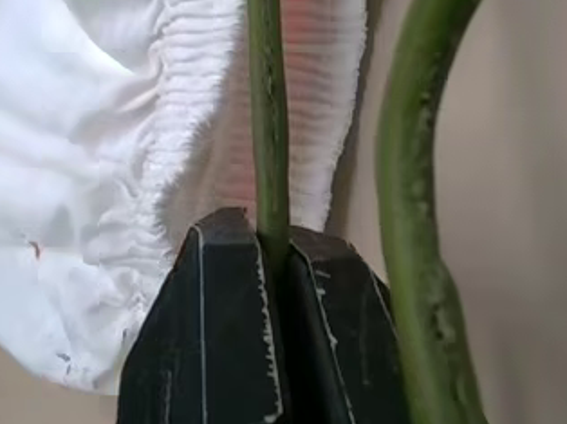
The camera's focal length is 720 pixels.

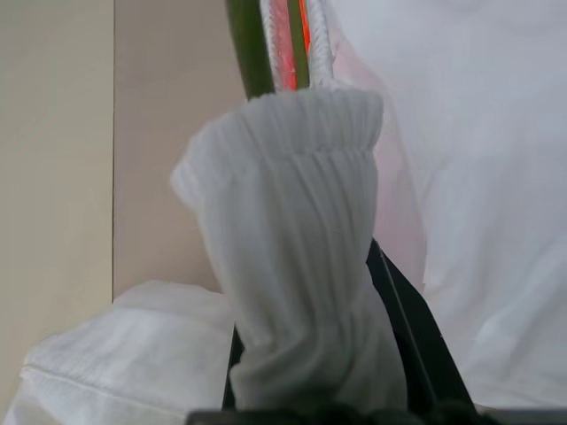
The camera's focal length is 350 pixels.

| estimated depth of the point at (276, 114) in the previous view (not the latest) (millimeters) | 84 |
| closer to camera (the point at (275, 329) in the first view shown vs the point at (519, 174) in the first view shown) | point at (275, 329) in the first view shown |
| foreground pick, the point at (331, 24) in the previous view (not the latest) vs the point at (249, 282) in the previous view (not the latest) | point at (249, 282) in the previous view (not the latest) |
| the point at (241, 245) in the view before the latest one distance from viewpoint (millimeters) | 75 |
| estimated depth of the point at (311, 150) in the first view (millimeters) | 142 |
